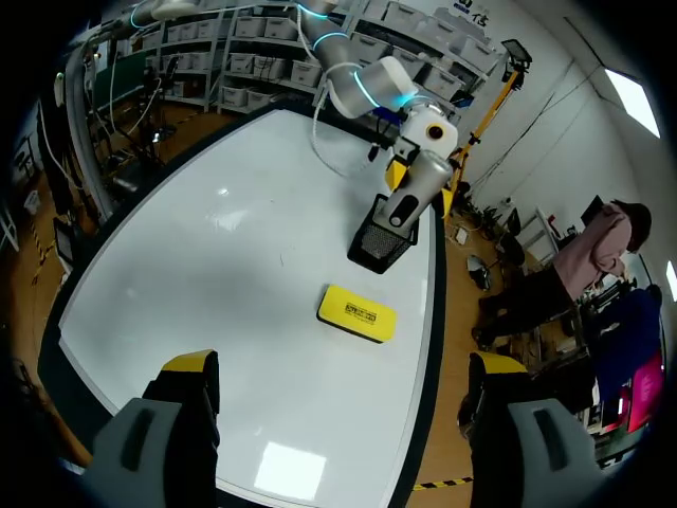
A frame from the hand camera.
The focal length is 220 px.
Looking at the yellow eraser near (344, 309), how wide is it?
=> 5.4 centimetres wide.
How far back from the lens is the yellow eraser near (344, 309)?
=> That's 30.0 centimetres.
